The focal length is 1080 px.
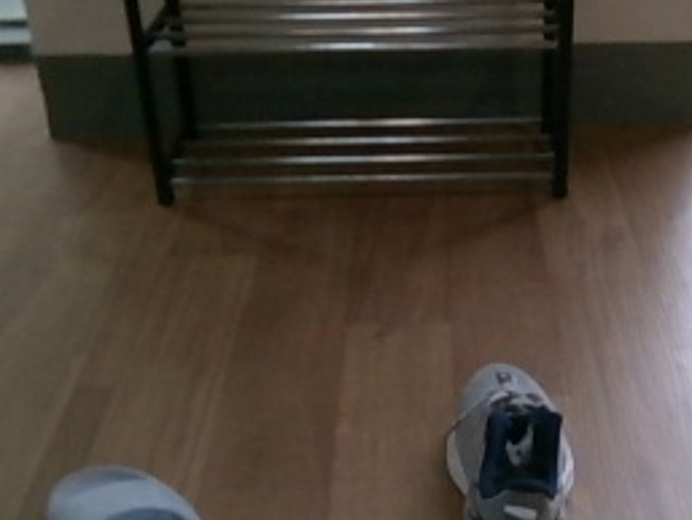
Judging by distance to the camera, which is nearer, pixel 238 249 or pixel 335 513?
pixel 335 513

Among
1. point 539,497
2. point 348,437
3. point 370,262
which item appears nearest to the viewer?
point 539,497

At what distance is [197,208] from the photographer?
52.63 inches

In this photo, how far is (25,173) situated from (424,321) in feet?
2.085

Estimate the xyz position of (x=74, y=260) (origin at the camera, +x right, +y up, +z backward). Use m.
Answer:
(-0.298, -0.002, -1.232)

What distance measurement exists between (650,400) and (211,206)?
2.037 feet

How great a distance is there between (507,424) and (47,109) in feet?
3.438

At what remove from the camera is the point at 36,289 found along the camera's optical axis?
118.0 centimetres

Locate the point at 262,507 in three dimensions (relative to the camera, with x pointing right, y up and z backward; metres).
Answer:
(-0.066, -0.198, -0.855)

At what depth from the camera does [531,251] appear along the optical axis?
1.205 m

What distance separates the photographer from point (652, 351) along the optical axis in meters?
1.014

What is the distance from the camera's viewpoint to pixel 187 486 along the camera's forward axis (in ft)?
2.889

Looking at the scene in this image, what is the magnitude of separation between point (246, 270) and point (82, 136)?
1.592 ft

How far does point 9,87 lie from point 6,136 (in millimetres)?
200

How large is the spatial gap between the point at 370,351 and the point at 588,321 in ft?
0.732

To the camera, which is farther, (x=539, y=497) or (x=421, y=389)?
(x=421, y=389)

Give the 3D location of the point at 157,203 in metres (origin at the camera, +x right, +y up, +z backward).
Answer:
(-0.228, 0.067, -1.360)

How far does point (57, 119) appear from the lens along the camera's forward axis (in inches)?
61.67

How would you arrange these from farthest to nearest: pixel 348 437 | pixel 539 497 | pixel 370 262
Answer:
1. pixel 370 262
2. pixel 348 437
3. pixel 539 497

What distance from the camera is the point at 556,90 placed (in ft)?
4.557

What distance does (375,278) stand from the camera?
45.81 inches

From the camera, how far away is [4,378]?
103.4 centimetres
